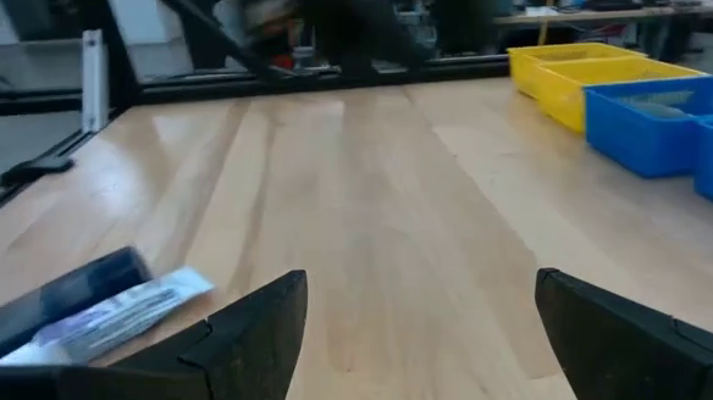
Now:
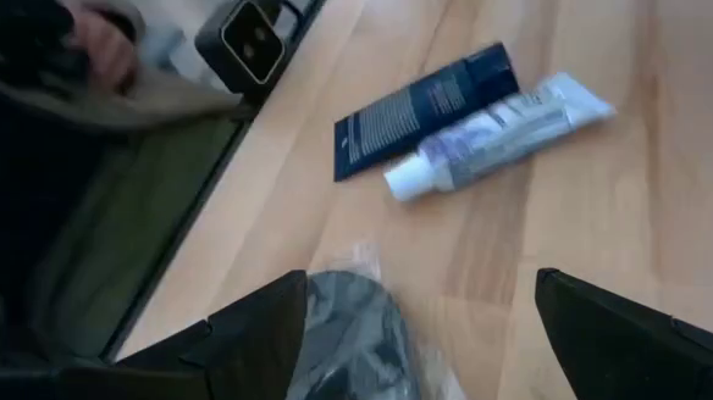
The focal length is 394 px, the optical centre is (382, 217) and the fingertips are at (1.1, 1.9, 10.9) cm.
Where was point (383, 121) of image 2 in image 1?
[10, 319]
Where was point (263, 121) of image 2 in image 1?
out of view
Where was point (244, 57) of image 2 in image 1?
out of view
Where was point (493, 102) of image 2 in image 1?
[118, 291]
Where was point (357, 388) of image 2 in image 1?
out of view
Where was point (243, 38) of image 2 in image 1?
out of view
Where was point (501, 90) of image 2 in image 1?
[125, 281]
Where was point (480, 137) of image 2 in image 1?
[96, 318]
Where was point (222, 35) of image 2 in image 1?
out of view
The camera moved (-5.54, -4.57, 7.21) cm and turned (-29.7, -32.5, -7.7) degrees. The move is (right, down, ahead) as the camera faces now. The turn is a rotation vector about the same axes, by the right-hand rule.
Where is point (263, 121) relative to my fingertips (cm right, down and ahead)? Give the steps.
Match in image 1: out of view, so can't triangulate
Depth ≈ 27.0 cm
Right of the camera = (x − centre x) × depth ÷ focal length = (263 − 382) × 27.0 ÷ 394 = -8.2 cm
Down from the camera = (y − centre y) × depth ÷ focal length = (121 − 217) × 27.0 ÷ 394 = -6.6 cm
Offset = (right, down, depth) − fingertips = (-8.2, -6.6, 27.0) − (1.1, 1.9, 10.9) = (-9.3, -8.5, 16.1) cm
Would the fingertips close on that exact spot? no
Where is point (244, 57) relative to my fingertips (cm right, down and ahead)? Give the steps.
Match in image 1: out of view, so can't triangulate
Depth ≈ 25.4 cm
Right of the camera = (x − centre x) × depth ÷ focal length = (244 − 382) × 25.4 ÷ 394 = -8.9 cm
Down from the camera = (y − centre y) × depth ÷ focal length = (57 − 217) × 25.4 ÷ 394 = -10.3 cm
Offset = (right, down, depth) − fingertips = (-8.9, -10.3, 25.4) − (1.1, 1.9, 10.9) = (-10.0, -12.2, 14.5) cm
Would the fingertips close on that exact spot? no
